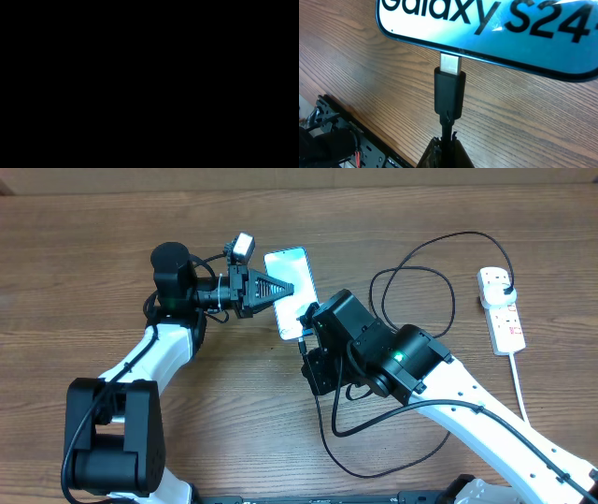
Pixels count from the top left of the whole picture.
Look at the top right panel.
Operator: i need the depth for the charger at x=450, y=91
(in mm) Leave out the unit.
Robot: 84
Operator: the depth at the phone at x=493, y=23? (in mm) Leave out the unit.
Robot: 48
Operator: How far away from the viewer does the surface at x=316, y=148 sit? (in mm) Leave out the unit.
Robot: 273
Operator: closer to camera: the surface at x=525, y=51 or the surface at x=343, y=51?
Robot: surface at x=525, y=51
Operator: Estimate depth: the surface at x=427, y=77. (in mm) Leave out the unit.
Robot: 322
